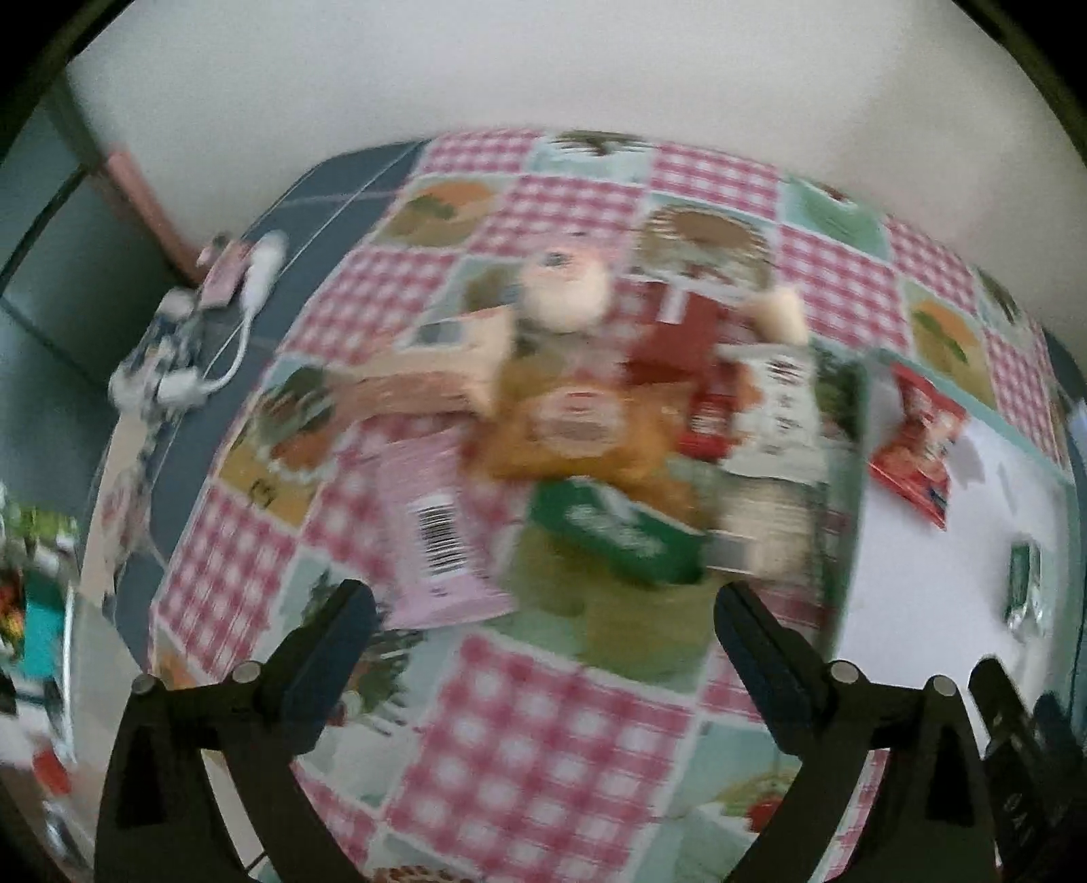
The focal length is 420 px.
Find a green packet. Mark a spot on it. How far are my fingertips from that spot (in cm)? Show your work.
Where the fingertips would meet: at (541, 576), depth ≈ 13.1 cm
Green packet: at (614, 533), depth ≈ 16.8 cm
Ahead = object depth - fingertip depth = 16.8 - 13.1 = 3.7 cm
Right of the fingertips ≈ 3.0 cm
Down from the fingertips ≈ -0.8 cm
Straight-line distance = √(ahead² + right² + down²) = √(3.7² + 3.0² + (-0.8)²) = 4.8 cm
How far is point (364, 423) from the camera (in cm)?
25.5
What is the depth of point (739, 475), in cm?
19.9
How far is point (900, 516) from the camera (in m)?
0.181
